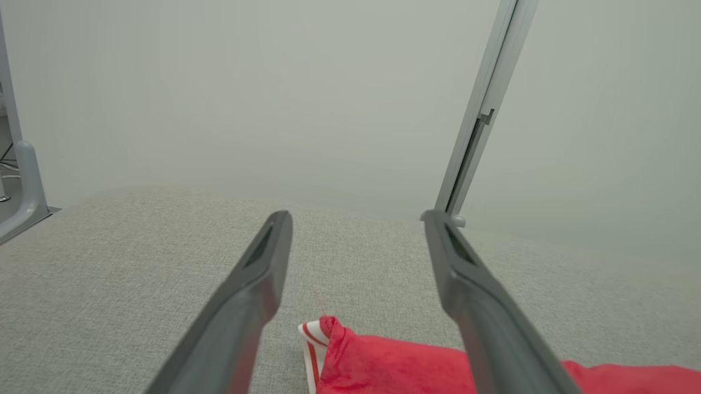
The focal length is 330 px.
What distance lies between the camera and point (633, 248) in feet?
2.629

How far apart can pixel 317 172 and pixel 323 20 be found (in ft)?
1.007

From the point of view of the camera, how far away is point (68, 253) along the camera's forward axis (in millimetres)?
293

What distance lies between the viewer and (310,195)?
76.9cm

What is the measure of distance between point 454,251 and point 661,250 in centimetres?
106.9

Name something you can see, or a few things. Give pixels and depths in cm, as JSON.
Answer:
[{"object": "table", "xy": [66, 291], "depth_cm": 25.3}]

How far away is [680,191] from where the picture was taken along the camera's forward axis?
739 mm

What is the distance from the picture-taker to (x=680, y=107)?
2.179 ft

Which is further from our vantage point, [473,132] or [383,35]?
[473,132]

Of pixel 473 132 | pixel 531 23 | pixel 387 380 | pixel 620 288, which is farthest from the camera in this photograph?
pixel 473 132

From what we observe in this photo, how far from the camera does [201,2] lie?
614mm

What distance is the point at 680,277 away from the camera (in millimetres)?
448

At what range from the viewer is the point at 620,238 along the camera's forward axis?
31.34 inches

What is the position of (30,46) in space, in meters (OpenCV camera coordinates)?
(-0.624, -0.295, 0.642)

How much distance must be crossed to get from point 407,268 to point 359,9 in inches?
20.10

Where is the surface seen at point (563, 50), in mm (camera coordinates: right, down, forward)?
(424, -295, 634)

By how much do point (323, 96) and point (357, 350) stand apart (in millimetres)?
575
